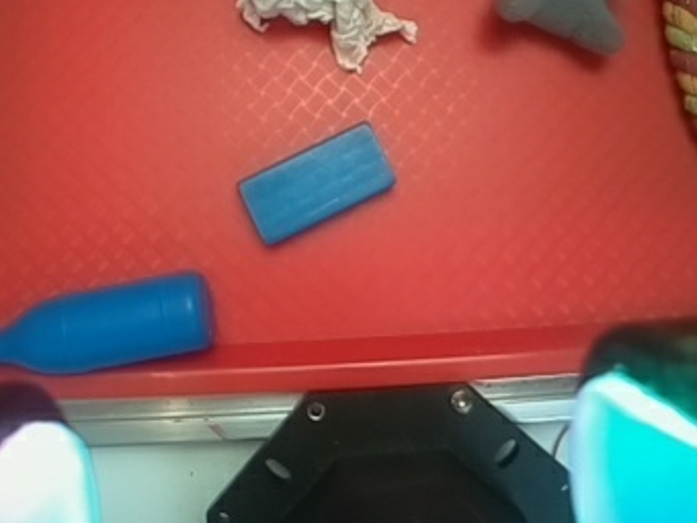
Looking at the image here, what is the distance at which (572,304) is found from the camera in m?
0.290

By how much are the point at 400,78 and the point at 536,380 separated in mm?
139

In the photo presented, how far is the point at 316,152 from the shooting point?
0.888 feet

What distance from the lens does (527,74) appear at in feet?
0.944

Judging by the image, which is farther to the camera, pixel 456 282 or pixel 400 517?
pixel 456 282

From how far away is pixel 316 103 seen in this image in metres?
0.285

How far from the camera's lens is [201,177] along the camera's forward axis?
28.4cm

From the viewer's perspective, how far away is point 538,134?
0.288 metres

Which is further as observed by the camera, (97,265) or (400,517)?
(97,265)

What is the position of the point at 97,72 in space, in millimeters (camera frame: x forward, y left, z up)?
(282, 109, 81)

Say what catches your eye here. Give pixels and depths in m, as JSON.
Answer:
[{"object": "blue bottle", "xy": [93, 325], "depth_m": 0.260}]

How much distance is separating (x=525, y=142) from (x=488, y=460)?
0.431ft

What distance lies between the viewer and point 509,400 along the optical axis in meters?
0.288

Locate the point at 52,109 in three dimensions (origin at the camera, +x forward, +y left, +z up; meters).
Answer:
(0.282, 0.128, 0.064)

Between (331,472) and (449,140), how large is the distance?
14.3 cm

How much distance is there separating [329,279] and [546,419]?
0.354ft

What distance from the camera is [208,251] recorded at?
285 millimetres
